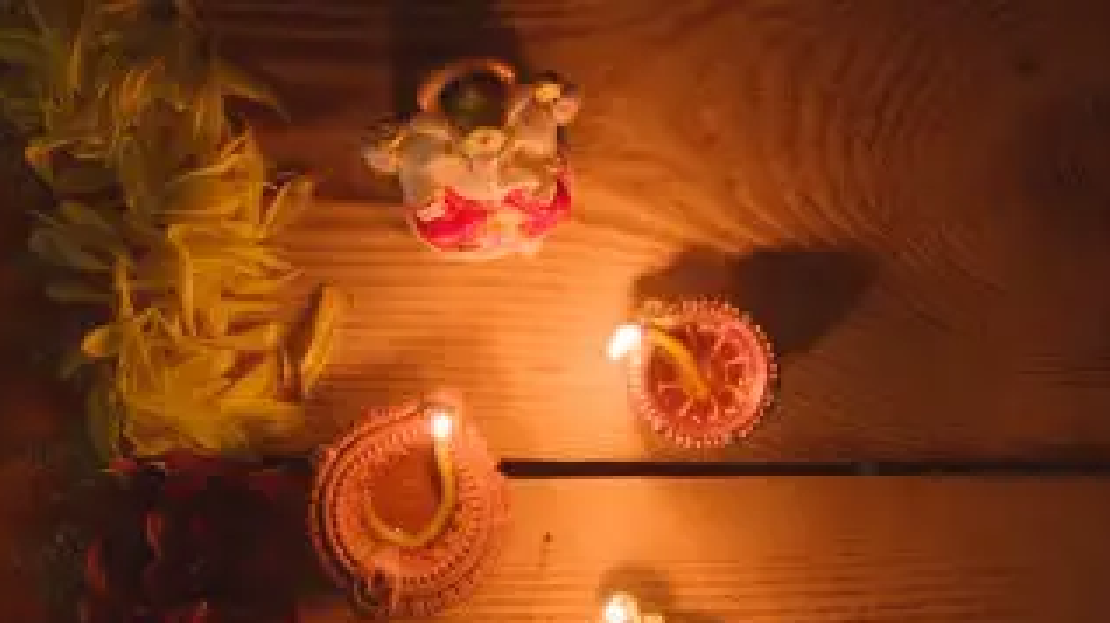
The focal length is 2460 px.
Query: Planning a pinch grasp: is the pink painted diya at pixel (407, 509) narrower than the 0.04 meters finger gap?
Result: Nope
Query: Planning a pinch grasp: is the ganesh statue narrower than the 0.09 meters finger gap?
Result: Yep
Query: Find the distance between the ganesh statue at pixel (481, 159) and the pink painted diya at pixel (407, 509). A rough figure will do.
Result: Looks like 0.11 meters.
